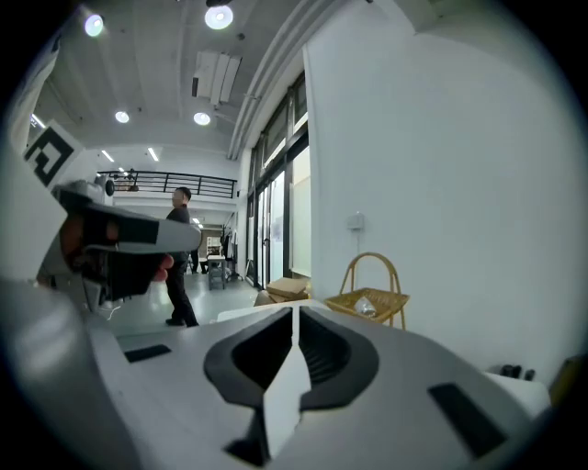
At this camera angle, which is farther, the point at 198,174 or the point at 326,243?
the point at 198,174

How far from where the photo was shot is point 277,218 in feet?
8.001

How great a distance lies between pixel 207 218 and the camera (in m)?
5.211

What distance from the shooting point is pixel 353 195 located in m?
0.744

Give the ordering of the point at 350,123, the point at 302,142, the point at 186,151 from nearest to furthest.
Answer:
the point at 350,123, the point at 302,142, the point at 186,151

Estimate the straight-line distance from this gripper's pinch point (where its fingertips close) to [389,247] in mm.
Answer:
641

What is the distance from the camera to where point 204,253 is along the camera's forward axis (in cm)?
496.4

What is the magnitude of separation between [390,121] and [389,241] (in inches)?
24.98

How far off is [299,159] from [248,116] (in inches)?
121.51

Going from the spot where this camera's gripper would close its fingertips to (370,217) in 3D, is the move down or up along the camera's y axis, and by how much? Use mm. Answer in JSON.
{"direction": "up", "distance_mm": 157}

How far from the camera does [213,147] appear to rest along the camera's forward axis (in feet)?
14.812

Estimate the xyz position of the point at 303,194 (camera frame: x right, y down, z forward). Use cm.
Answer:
(11.3, -58.0, 181.2)

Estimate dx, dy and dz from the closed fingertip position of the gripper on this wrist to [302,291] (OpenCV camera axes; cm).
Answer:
(6.1, 33.9, 85.6)

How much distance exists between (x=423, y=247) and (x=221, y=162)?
21.258 ft

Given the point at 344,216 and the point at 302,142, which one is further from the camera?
the point at 302,142

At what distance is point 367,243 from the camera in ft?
2.187

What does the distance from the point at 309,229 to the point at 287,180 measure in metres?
0.934

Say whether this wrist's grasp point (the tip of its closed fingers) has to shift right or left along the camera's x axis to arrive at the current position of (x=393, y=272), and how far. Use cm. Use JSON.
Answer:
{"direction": "right", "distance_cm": 23.1}

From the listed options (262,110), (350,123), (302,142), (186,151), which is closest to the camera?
(350,123)

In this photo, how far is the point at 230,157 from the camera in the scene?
503.6 cm

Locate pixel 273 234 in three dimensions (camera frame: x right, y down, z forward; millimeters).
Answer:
(-406, -51, 2547)

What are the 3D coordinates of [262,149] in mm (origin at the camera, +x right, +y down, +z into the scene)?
(-981, -2633, 3675)

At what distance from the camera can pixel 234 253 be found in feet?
13.853

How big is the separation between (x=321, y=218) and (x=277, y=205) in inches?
63.40

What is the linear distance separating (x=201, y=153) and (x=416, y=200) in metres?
6.652

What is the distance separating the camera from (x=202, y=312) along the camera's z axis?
1.885 meters
